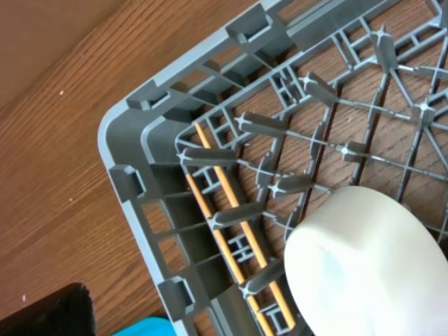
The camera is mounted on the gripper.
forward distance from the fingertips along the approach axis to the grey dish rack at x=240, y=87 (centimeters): 27.1
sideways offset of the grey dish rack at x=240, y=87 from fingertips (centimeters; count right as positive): -3.4
